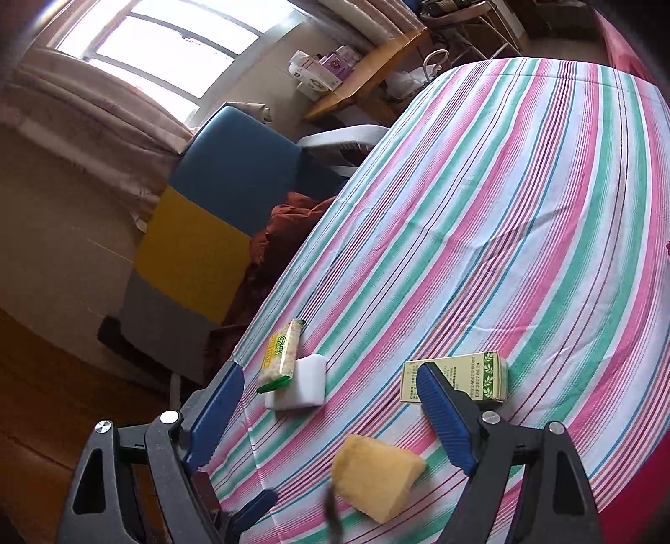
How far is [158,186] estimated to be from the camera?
85.7 centimetres

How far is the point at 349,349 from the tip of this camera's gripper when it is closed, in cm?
13.9

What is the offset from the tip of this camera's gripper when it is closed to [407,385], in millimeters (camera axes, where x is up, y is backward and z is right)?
(-28, -37, 53)

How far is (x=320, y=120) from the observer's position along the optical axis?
1028mm

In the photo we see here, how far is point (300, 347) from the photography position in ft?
1.08

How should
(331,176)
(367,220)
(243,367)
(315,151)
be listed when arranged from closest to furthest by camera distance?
(367,220) < (243,367) < (315,151) < (331,176)

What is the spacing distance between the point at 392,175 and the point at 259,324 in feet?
1.07

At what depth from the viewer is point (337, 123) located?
1.04 m

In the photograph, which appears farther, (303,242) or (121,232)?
(121,232)

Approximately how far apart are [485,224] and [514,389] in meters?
0.14

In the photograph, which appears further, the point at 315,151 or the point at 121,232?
the point at 121,232

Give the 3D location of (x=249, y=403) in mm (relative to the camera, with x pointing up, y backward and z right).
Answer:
(-173, -362, -124)

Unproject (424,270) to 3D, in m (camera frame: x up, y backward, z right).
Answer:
(0.021, -0.233, 0.090)

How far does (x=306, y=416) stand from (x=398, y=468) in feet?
0.50

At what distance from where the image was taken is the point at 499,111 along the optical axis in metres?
0.21

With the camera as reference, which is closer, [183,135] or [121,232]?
[183,135]

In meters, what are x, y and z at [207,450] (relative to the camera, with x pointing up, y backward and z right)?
(-0.054, -0.068, -0.042)

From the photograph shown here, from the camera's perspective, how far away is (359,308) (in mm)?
279

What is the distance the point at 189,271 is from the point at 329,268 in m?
0.75

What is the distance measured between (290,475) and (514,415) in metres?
0.24

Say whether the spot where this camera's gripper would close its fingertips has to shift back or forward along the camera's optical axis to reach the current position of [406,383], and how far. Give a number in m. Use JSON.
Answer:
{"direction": "forward", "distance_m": 0.037}

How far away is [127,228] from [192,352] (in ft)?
2.22

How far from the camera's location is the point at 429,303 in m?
0.21

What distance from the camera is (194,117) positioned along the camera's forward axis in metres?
0.85

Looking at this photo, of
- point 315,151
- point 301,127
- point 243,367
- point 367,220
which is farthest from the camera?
point 301,127

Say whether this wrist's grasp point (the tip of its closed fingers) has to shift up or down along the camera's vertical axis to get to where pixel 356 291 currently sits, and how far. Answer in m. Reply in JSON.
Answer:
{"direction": "up", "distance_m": 0.038}

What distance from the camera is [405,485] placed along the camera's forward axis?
0.12 m
